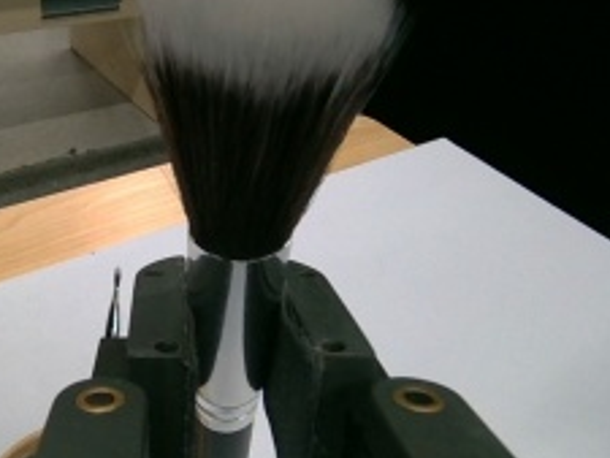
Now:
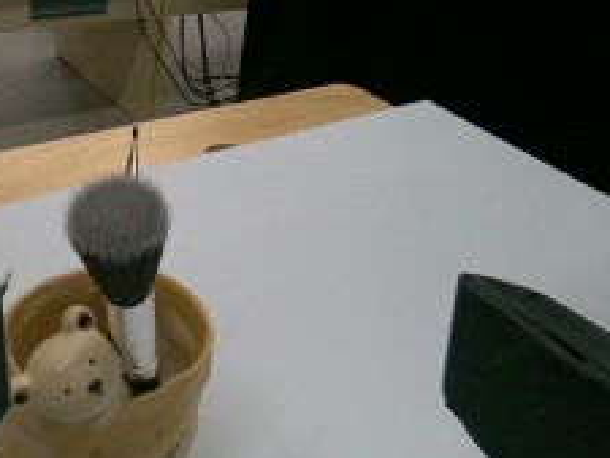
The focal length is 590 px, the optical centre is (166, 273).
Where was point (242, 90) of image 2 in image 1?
hidden
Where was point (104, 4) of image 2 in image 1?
[116, 1]
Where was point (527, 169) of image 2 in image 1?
[547, 221]
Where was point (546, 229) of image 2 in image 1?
[563, 296]
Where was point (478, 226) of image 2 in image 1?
[492, 295]
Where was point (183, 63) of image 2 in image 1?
hidden
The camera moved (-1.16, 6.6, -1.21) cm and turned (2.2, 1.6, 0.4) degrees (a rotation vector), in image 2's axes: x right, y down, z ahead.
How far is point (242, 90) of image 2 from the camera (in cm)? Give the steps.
Same point in image 1: hidden, so can't triangulate
Estimated depth ~ 154.0 cm
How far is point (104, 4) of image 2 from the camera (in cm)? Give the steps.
Same point in image 1: (116, 1)
Lens distortion: small
With the camera's turn undone = (116, 1) rotated by (-2.2, -1.6, -0.4) degrees = (99, 28)
Disparity in y = 28 - 4 = 24 px
Pixels from centre = 28 - 273 = -245 px
Depth = (focal length * move down - pixels from centre * move ahead) / disparity = (590 * 6.6 - (-245) * (-1.21)) / 24 = (3894 - 296.45) / 24 = 3597.55 / 24 = 149.9 cm
